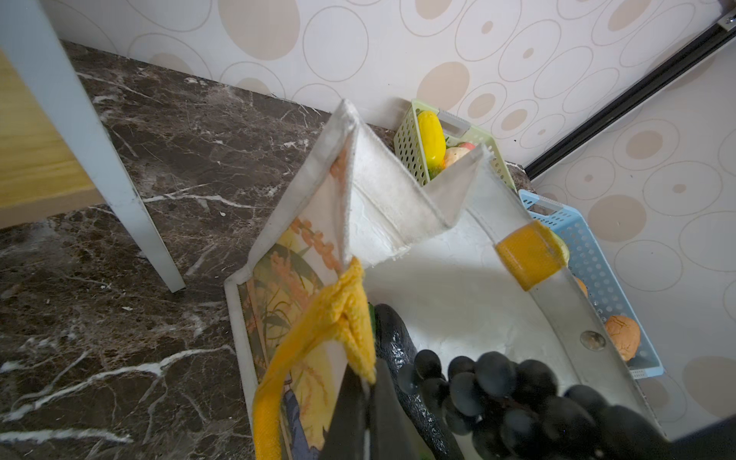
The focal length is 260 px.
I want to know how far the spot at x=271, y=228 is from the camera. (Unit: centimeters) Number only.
18.7

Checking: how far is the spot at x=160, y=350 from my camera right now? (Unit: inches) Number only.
9.0

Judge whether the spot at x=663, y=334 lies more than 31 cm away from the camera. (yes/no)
Yes

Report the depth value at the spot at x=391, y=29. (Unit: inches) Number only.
15.8

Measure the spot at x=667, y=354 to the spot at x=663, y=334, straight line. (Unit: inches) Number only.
1.5

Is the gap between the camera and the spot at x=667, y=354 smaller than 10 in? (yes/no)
No

